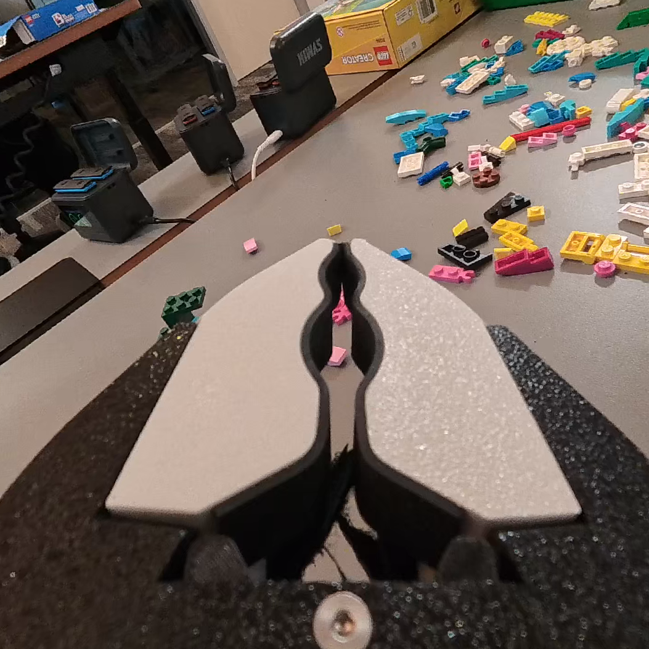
(1) camera to the spot at pixel (346, 537) distance pls
Answer in centimetres.
Solution: The spot at pixel (346, 537) sits about 17.3 centimeters away.
(2) camera to the spot at pixel (92, 37) distance pls
Answer in centimetres.
Solution: The spot at pixel (92, 37) sits about 140.1 centimeters away.
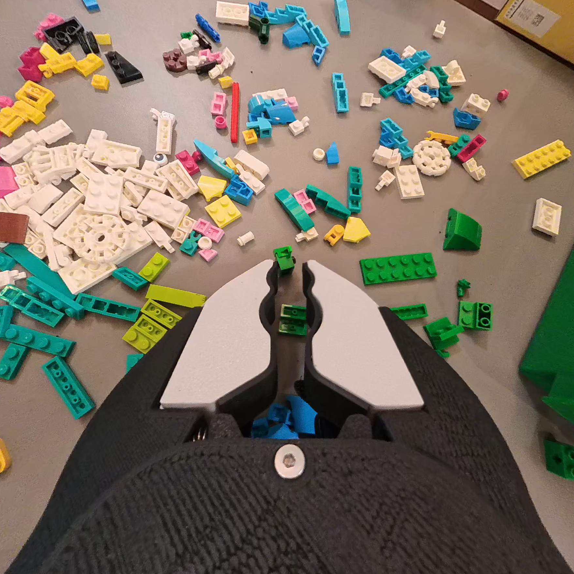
(3) camera to the spot at pixel (433, 427) distance pls
Answer in centimetres.
Solution: The spot at pixel (433, 427) sits about 5.9 centimeters away.
(4) camera to the spot at pixel (246, 341) distance pls
Answer in centimetres.
Solution: The spot at pixel (246, 341) sits about 8.2 centimeters away.
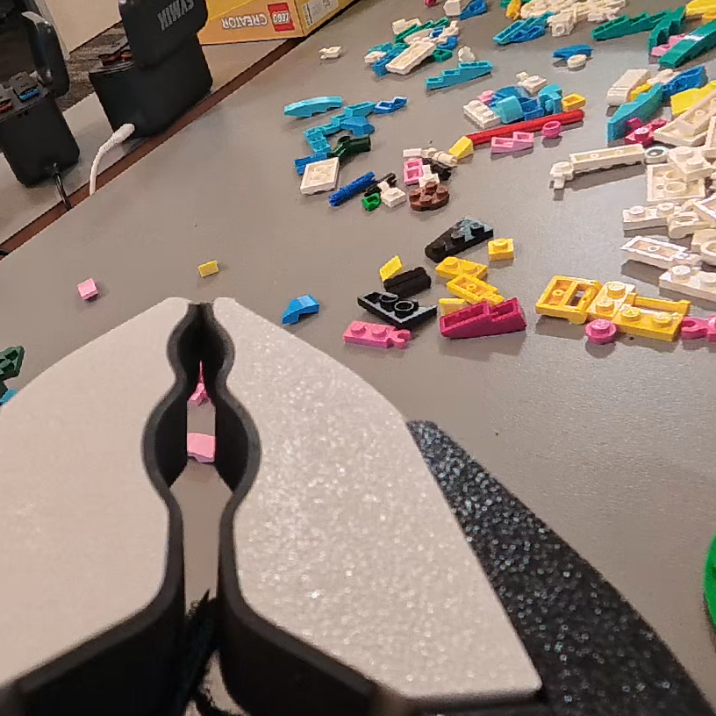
(5) camera to the spot at pixel (114, 208) distance pls
Answer in centimetres.
Solution: The spot at pixel (114, 208) sits about 38.4 centimeters away.
(6) camera to the spot at pixel (654, 59) distance pls
Answer in centimetres.
Solution: The spot at pixel (654, 59) sits about 35.9 centimeters away.
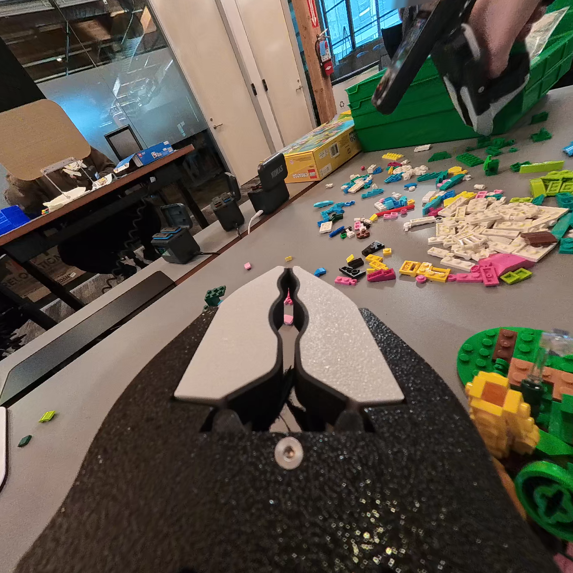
(7) camera to the spot at pixel (20, 258) distance pls
Answer in centimetres.
Solution: The spot at pixel (20, 258) sits about 115.2 centimeters away.
(8) camera to the spot at pixel (243, 52) distance pls
Answer in centimetres.
Solution: The spot at pixel (243, 52) sits about 353.3 centimeters away.
